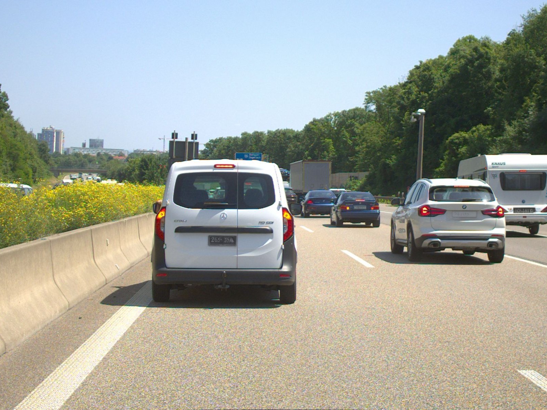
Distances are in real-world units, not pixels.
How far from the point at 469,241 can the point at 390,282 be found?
4433 mm

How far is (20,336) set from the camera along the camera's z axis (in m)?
10.5

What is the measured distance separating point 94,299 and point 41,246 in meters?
2.60

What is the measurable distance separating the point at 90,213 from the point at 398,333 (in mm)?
8703

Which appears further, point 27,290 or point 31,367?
point 27,290

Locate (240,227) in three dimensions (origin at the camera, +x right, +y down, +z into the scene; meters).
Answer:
(-0.38, 0.26, 13.60)

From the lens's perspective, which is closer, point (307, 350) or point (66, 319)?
point (307, 350)

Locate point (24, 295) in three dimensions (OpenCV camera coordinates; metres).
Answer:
(-2.42, 0.88, 11.36)

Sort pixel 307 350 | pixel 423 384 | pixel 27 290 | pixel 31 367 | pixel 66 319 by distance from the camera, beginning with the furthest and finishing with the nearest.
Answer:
pixel 66 319
pixel 27 290
pixel 307 350
pixel 31 367
pixel 423 384

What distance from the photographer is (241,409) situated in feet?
26.0

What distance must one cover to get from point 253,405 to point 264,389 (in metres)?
0.62

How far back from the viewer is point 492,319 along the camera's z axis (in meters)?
13.4

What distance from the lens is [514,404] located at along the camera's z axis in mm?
8215

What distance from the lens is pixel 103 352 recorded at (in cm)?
1045

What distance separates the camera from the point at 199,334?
11.7 meters

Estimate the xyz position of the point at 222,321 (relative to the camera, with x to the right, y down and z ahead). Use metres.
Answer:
(-0.55, 1.27, 12.83)

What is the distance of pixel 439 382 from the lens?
358 inches

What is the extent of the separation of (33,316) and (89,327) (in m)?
0.93

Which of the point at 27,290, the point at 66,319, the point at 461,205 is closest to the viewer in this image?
the point at 27,290

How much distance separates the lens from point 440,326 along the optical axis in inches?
497

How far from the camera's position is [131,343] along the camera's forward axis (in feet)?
36.3

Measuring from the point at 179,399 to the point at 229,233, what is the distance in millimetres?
5444

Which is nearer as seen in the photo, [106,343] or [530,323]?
[106,343]
